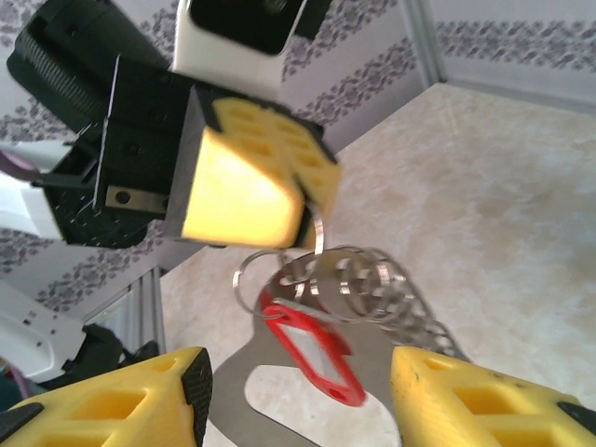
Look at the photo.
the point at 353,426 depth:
36.4 cm
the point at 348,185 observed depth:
65.7 cm
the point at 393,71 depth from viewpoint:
77.1 cm
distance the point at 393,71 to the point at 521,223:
47.3 cm
